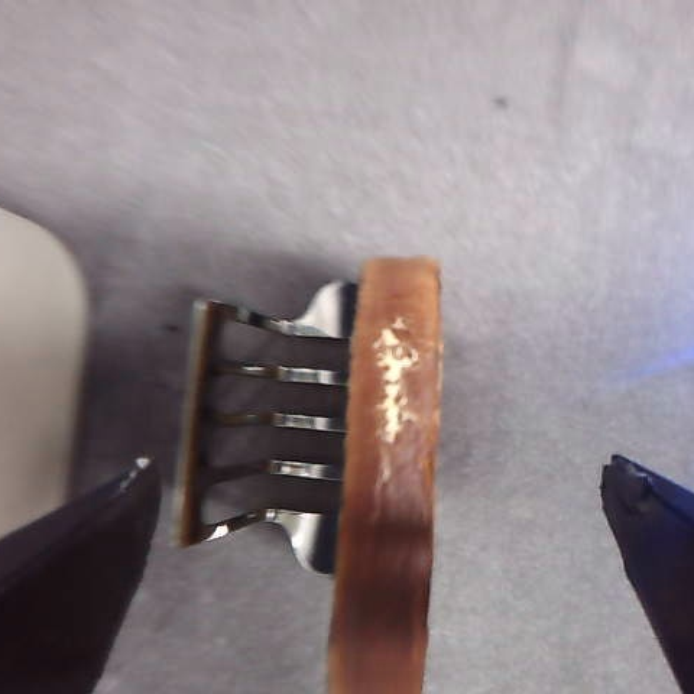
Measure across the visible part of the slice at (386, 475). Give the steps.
Physical span ≈ 1.7 cm
Opposite edges: (345, 473), (433, 479)
Span in the image = √((433 − 345)² + (479 − 473)²) = 88 px
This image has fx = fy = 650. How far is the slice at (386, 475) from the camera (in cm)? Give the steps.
Depth = focal length × physical span ÷ span in the image = 650 × 1.7 ÷ 88 = 12.6 cm
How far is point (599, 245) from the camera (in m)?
0.264
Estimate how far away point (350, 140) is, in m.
0.279
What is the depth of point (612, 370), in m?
0.260
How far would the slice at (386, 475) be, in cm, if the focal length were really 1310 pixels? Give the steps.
Depth = focal length × physical span ÷ span in the image = 1310 × 1.7 ÷ 88 = 25.3 cm
